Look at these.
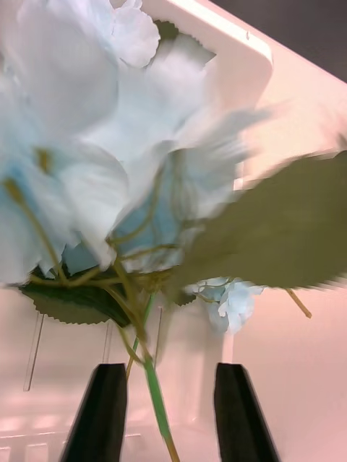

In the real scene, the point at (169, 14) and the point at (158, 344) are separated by 28.5 cm, point to point.
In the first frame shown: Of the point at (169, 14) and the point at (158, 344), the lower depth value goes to the point at (169, 14).
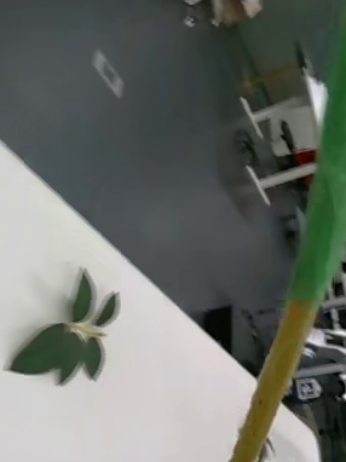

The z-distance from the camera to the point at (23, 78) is 189.6 cm.
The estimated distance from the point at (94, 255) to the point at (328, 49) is 612.9 cm.
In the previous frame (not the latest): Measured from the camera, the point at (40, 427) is 22.4 cm away.
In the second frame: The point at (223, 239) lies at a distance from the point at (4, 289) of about 316.0 cm.
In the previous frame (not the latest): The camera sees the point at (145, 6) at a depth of 20.8 cm.
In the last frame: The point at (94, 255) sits 57.7 cm from the camera.
